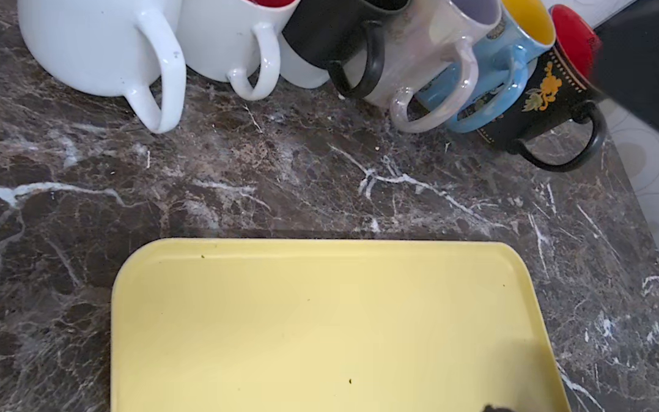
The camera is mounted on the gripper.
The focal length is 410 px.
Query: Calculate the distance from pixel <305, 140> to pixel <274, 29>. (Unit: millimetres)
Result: approximately 96mm
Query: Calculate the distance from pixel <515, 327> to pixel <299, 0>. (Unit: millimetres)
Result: approximately 332mm
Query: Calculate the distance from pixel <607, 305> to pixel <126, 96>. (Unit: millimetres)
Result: approximately 556mm
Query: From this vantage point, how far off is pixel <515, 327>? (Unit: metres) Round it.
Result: approximately 0.41m
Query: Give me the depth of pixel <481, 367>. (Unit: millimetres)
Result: approximately 368mm
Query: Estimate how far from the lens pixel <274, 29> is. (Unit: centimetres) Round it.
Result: approximately 28cm
